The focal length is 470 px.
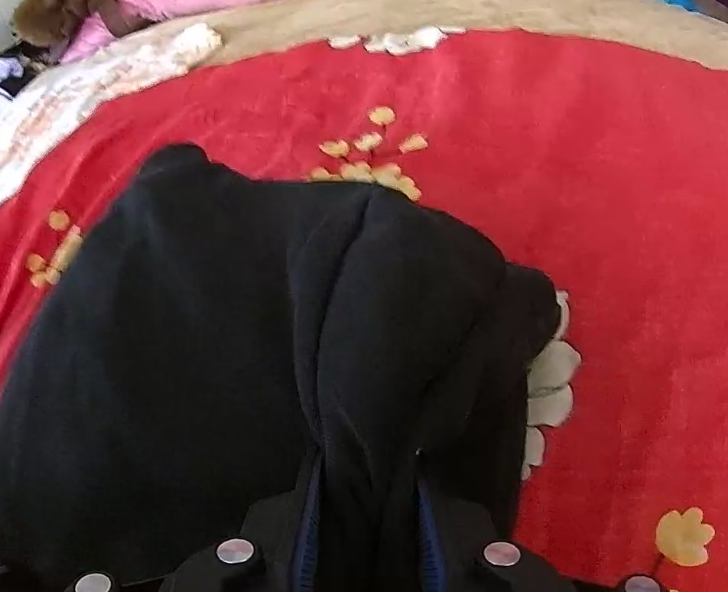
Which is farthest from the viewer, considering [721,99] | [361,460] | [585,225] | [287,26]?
[287,26]

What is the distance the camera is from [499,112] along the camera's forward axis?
0.26 m

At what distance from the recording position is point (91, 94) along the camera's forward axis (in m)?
0.54

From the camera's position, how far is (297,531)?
0.259 feet

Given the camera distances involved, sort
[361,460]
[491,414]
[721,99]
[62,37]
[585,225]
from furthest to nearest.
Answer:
[62,37] → [721,99] → [585,225] → [491,414] → [361,460]

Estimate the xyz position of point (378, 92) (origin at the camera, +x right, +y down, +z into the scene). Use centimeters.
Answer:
(1.0, -14.5, 31.0)

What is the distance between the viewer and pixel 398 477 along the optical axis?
101mm

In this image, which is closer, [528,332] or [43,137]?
[528,332]

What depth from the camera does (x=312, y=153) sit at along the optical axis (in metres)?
0.28

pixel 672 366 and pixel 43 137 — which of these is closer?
pixel 672 366

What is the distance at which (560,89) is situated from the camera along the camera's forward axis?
266 mm

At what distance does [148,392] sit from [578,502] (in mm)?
144

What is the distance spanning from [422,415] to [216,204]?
11.2cm

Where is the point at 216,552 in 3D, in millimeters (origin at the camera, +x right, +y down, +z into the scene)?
(-26, 45, 71)

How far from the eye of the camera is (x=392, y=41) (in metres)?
0.35

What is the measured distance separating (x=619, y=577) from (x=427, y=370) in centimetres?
9.7

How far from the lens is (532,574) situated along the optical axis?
6.6 cm

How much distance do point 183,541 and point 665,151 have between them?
0.954ft

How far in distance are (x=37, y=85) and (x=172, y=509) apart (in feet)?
3.70

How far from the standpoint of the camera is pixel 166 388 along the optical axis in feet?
0.43

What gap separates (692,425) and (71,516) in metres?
0.22

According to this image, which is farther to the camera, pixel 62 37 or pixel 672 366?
pixel 62 37

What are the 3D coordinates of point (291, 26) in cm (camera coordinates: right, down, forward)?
(-8.9, -33.7, 50.9)
